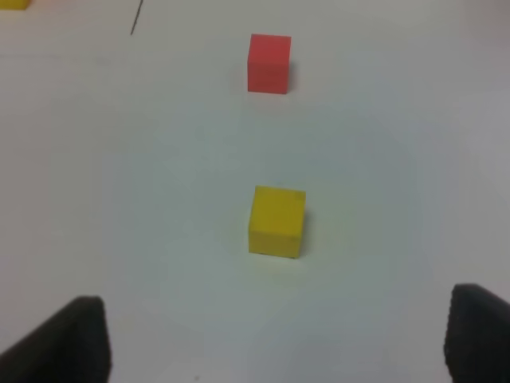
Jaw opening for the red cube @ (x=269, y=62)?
It measures about 4.0 centimetres.
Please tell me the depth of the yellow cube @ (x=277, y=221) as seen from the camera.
Approximately 36.1 centimetres.
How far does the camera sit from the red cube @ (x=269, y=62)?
Roughly 46.6 centimetres from the viewpoint.
